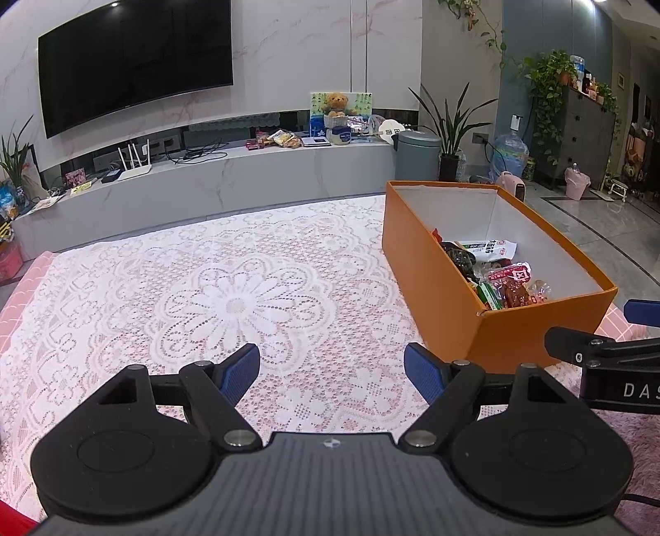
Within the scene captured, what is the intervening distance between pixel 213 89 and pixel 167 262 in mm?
1375

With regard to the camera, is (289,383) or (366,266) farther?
(366,266)

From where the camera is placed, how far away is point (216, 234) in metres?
0.552

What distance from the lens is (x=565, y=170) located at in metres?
1.942

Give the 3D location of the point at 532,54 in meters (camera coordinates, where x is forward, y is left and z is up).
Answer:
(1.561, -1.605, 1.759)

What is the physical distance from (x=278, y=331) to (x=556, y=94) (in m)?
2.631

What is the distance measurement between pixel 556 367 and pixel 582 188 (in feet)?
8.261

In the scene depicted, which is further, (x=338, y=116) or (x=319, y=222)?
(x=338, y=116)

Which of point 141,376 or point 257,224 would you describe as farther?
point 257,224

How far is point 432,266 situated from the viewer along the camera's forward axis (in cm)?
30.5

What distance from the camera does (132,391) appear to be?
0.250ft

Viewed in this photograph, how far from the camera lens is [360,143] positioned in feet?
5.120

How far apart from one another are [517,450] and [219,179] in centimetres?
161.6

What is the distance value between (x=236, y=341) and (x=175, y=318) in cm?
10.4

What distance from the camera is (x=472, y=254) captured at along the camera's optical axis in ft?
1.336

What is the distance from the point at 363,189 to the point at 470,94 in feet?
3.669

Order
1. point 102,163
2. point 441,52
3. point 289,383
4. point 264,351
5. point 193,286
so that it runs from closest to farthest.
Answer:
point 289,383 → point 264,351 → point 193,286 → point 102,163 → point 441,52

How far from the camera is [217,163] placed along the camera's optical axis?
55.12 inches

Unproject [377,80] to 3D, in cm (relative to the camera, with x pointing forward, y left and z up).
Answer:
(156.8, -28.4, 117.5)

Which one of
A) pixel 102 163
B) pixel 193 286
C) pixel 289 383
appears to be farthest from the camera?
pixel 102 163

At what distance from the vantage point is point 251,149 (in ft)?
4.991

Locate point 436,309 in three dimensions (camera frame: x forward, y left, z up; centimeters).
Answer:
(30.0, -10.8, -3.4)

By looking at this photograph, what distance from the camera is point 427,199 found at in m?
0.457
